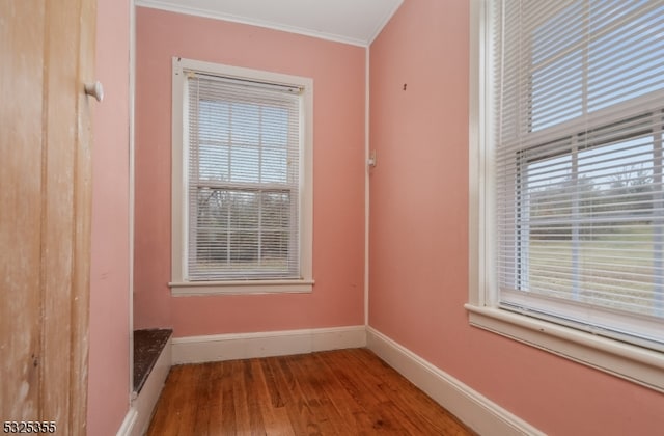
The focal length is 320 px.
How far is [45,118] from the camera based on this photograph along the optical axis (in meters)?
0.64

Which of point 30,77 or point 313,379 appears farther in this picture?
point 313,379

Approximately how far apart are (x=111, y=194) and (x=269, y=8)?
195cm

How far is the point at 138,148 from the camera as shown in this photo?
7.62ft

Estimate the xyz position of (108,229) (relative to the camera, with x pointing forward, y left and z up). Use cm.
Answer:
(117, 82, -4)

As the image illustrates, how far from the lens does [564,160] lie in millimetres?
1266

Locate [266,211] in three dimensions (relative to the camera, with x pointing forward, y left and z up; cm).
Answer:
(260, 54, 5)

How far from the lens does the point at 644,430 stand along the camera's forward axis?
974mm

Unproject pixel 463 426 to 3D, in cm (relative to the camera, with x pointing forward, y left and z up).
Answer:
(161, -66, -105)

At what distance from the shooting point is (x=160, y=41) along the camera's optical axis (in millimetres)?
2369

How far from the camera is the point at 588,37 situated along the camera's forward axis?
45.8 inches

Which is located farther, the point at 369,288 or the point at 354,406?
the point at 369,288

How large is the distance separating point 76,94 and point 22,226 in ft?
1.30

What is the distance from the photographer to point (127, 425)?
1.33 m

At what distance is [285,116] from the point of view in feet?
8.70

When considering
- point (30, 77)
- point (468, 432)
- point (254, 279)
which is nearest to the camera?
point (30, 77)

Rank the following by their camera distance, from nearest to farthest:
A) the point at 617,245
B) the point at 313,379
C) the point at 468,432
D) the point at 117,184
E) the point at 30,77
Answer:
the point at 30,77 → the point at 617,245 → the point at 117,184 → the point at 468,432 → the point at 313,379

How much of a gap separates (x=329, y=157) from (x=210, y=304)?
4.96 ft

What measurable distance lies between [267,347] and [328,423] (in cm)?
100

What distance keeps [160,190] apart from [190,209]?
0.24 metres

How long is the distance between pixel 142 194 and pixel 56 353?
6.11 feet

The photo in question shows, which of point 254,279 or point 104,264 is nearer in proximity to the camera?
point 104,264

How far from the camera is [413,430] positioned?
1586 millimetres
